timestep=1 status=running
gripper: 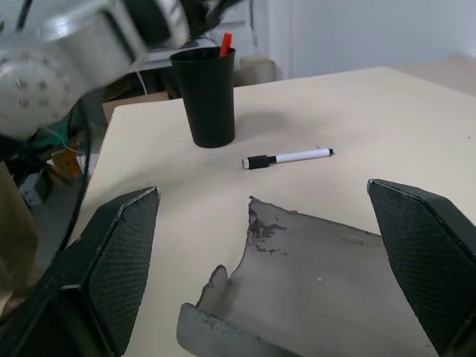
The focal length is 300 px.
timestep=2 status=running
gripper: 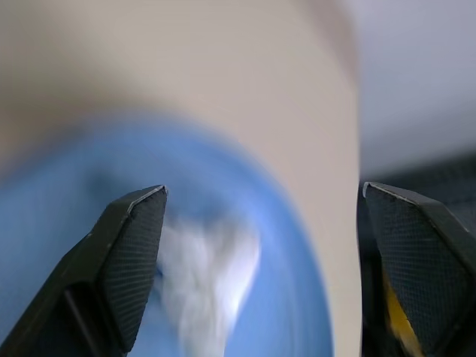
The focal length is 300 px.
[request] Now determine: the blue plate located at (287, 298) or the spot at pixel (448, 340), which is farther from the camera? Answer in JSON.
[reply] {"estimate": "blue plate located at (287, 298)"}
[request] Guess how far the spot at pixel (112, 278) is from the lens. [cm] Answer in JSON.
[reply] {"estimate_cm": 6.1}
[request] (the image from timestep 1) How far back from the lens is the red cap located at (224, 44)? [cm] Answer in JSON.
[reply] {"estimate_cm": 35.4}
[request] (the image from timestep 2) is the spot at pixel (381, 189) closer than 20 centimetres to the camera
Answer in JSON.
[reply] {"estimate": true}
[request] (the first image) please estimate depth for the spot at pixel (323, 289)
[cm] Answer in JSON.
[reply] {"estimate_cm": 20.2}
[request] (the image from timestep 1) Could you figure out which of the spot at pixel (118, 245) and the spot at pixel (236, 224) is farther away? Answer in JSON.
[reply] {"estimate": "spot at pixel (236, 224)"}
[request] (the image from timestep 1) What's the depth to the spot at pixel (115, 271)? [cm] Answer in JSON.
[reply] {"estimate_cm": 6.5}
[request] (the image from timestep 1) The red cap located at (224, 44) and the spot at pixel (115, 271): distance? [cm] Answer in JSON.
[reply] {"estimate_cm": 34.1}
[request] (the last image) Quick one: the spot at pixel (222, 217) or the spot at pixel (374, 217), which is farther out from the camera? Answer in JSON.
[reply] {"estimate": "spot at pixel (222, 217)"}
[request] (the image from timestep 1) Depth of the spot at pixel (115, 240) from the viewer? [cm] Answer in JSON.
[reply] {"estimate_cm": 6.6}
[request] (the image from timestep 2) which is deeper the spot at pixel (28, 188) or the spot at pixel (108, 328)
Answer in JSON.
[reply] {"estimate": "spot at pixel (28, 188)"}
